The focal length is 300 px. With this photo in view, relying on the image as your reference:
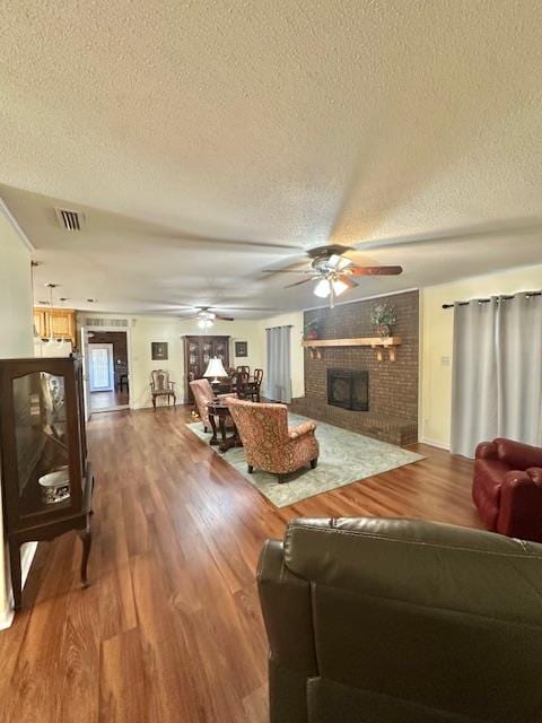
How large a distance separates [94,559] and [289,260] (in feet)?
9.66

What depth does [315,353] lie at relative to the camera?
22.3 feet

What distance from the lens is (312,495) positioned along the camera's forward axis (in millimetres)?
3053

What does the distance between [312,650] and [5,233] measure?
2586 millimetres

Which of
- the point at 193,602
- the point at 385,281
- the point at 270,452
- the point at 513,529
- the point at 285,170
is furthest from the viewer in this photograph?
the point at 385,281

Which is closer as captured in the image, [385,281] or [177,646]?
[177,646]

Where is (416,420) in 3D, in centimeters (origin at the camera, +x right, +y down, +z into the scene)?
(232, 95, 476)

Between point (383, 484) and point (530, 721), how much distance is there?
2.72 metres

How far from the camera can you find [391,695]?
31.2 inches

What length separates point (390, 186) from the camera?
63.7 inches

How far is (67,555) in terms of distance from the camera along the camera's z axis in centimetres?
221

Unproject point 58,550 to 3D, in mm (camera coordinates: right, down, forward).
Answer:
(-1617, 1437, 2262)

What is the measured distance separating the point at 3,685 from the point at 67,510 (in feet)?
2.47

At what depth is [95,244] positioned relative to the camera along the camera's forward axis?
2.44 meters

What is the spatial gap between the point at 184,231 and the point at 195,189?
595 millimetres

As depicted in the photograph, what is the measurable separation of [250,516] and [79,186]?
107 inches

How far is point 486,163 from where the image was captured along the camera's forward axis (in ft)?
4.71

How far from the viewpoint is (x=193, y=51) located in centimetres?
87

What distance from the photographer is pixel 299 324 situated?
7.45 meters

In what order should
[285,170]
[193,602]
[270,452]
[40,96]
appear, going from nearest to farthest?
[40,96], [285,170], [193,602], [270,452]

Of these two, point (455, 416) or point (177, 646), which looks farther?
point (455, 416)

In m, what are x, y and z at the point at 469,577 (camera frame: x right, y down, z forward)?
(0.47, 0.51, 0.71)

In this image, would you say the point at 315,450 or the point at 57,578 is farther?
the point at 315,450
